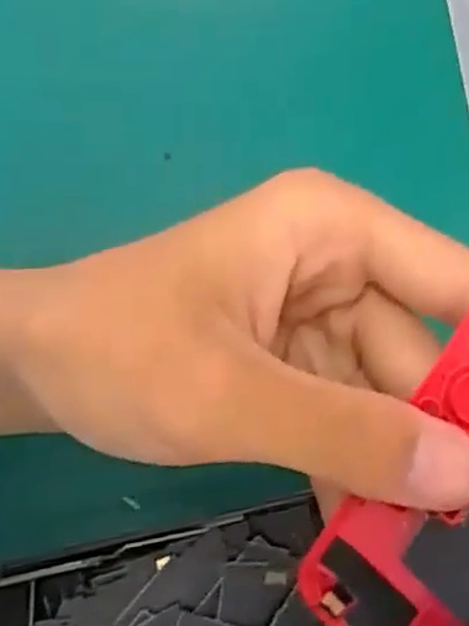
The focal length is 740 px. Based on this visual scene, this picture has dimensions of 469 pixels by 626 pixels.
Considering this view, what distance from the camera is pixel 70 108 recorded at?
867mm

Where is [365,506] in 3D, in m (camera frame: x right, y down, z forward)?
(0.032, 0.046, 0.177)

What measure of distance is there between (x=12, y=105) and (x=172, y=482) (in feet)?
2.112

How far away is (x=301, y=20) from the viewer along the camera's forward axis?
757 mm

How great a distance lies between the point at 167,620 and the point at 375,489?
16.8 centimetres

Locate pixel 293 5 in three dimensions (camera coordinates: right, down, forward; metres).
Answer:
(0.062, -0.321, 0.745)

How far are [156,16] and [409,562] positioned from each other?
2.374 feet

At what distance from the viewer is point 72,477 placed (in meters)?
0.374

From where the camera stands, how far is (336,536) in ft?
0.600

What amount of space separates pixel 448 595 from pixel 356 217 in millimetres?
90

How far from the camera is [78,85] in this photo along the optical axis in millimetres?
857

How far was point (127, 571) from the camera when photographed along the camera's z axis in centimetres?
31.0

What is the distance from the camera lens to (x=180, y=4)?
0.764 m

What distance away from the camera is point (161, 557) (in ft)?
1.015

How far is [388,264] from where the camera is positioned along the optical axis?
17.6 centimetres

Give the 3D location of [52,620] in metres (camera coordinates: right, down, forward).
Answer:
(-0.068, 0.119, 0.308)

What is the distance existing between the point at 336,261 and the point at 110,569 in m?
0.189
